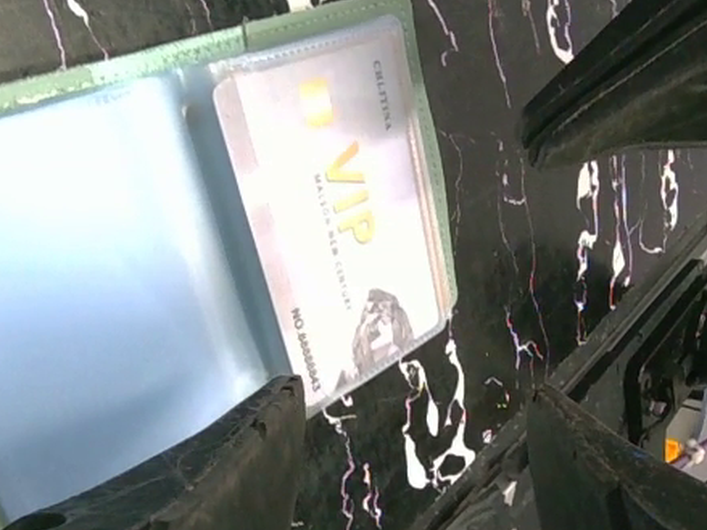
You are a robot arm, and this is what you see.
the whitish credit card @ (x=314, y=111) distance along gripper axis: 2.6 in
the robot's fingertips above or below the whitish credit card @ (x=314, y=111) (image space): below
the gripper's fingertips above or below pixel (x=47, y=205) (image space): below
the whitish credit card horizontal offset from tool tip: left 1.0 in
